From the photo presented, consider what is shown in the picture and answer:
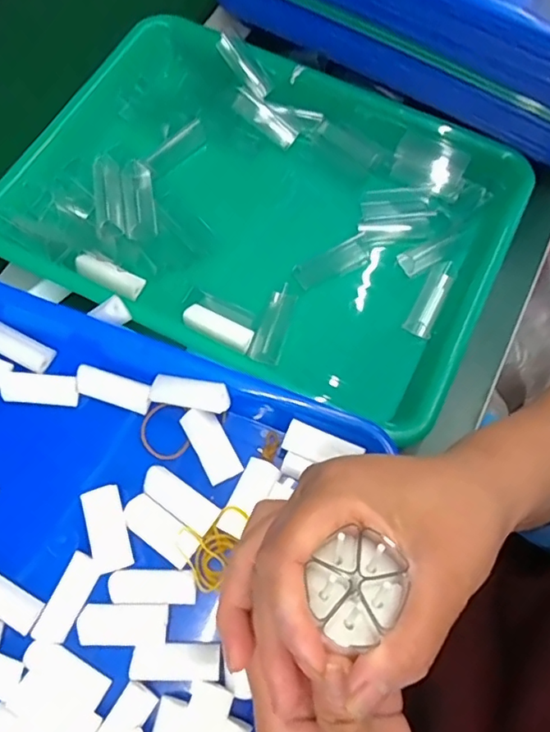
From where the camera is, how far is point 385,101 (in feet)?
1.373

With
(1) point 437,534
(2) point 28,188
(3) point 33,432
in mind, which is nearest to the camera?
(1) point 437,534

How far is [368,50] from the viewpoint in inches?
16.09

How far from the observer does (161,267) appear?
14.63 inches

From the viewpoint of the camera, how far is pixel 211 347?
33.9 centimetres

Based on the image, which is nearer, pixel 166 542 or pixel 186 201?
pixel 166 542

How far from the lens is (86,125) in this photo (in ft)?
1.382

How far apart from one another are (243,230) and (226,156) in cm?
6.6

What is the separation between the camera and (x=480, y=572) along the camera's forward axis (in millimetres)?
196

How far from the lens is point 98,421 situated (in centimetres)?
33.0

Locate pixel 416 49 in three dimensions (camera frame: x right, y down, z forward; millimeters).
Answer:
(99, -222, 385)

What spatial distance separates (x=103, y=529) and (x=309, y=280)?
0.212m

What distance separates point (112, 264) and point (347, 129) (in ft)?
0.678

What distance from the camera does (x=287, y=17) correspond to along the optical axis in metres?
0.425

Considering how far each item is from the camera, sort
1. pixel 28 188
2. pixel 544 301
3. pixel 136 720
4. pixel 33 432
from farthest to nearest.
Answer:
pixel 544 301 > pixel 28 188 > pixel 33 432 > pixel 136 720

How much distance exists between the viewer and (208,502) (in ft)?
1.019

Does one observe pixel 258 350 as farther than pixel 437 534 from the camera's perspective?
Yes

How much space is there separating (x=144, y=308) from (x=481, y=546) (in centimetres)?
23.9

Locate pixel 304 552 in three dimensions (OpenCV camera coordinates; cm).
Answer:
(1.0, 6.6, 18.9)

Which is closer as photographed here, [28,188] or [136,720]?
[136,720]

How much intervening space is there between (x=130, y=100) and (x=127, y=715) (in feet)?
1.390

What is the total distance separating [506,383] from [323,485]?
80.4 centimetres

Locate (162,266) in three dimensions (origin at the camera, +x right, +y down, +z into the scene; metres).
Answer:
(-0.077, -0.069, 0.372)
